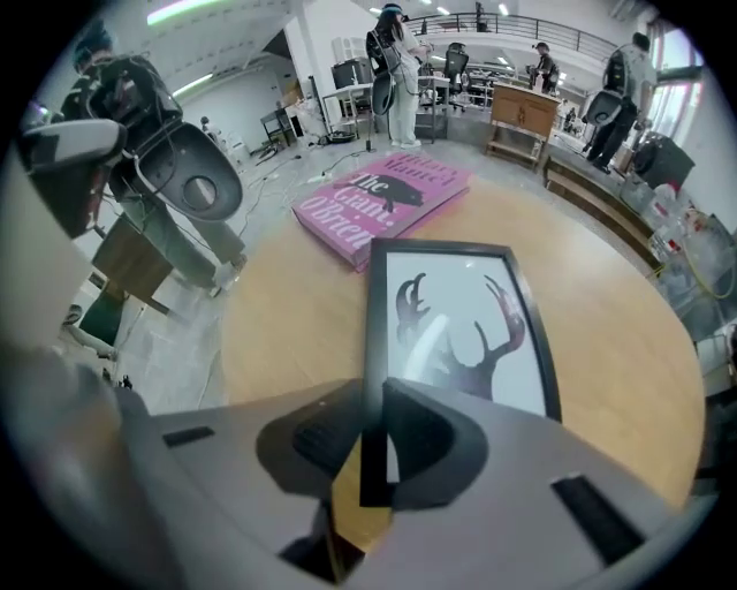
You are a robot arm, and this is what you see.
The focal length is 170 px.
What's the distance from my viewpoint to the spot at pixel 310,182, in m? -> 1.431 m
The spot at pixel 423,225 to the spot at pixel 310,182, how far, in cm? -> 169.0 cm
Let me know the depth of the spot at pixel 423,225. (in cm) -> 21.0 cm
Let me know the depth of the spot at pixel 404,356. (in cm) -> 13.4 cm
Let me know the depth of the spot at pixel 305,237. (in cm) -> 22.8 cm
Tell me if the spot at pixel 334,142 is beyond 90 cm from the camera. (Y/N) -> Y
